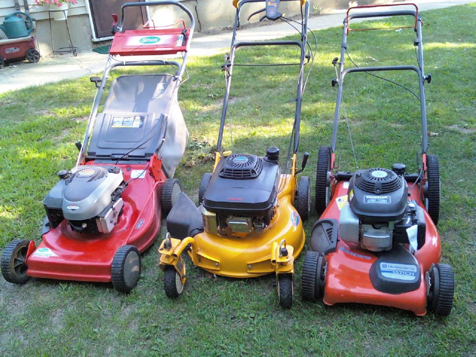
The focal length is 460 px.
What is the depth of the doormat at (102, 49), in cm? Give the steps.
Opposite edges: (92, 50), (109, 47)
Real span ≈ 38.4 cm
Span in pixels = sqrt((109 - 92)^2 + (50 - 47)^2) = 17 px
Distance from the camera = focal length * real span / span in pixels = 460 * 38.4 / 17 = 1039.1 cm
